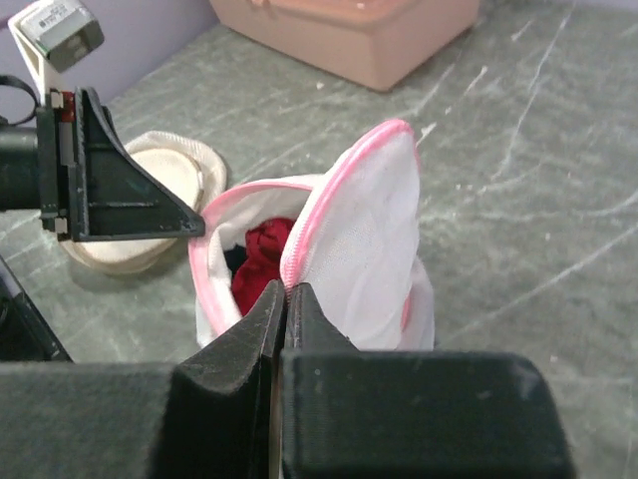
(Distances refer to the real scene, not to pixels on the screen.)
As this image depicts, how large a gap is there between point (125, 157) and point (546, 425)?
11.77 inches

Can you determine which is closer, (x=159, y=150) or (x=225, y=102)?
(x=159, y=150)

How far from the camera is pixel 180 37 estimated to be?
757mm

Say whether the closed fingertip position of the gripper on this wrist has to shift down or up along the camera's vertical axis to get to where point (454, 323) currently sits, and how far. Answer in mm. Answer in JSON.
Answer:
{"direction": "down", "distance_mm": 48}

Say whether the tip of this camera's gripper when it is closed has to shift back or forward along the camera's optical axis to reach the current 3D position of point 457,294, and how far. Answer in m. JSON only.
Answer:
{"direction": "forward", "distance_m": 0.206}

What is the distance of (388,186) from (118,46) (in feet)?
2.23

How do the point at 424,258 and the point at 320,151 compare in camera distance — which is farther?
the point at 320,151

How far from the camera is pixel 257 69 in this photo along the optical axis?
0.65 m

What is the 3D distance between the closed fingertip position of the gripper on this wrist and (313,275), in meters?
0.009

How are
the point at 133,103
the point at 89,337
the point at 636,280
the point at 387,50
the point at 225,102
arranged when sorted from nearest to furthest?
the point at 636,280, the point at 89,337, the point at 387,50, the point at 225,102, the point at 133,103

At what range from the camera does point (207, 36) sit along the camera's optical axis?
29.74 inches

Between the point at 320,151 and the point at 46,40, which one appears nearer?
the point at 46,40

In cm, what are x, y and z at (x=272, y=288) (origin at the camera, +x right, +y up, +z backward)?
(-1.4, -1.5, -13.2)

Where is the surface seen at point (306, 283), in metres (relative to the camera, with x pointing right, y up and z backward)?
(-0.004, -0.014, -0.139)

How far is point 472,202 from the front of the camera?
0.41m

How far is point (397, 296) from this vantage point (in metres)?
0.20

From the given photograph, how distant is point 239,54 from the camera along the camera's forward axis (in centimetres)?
68.6

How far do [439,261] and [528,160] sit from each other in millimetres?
145

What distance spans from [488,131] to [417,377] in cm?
47.2

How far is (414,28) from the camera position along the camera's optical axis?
1.606 ft

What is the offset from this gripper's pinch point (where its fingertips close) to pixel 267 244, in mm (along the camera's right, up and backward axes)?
(-25, 14, -136)

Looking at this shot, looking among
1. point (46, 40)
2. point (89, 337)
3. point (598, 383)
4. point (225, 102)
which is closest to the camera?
point (46, 40)

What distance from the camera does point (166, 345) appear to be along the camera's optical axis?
39.0 centimetres

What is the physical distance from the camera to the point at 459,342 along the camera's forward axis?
33.1cm

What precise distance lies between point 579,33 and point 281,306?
57.5cm

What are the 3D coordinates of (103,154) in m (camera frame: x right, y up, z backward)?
(-0.142, 0.056, -0.280)

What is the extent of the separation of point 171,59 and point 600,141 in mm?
650
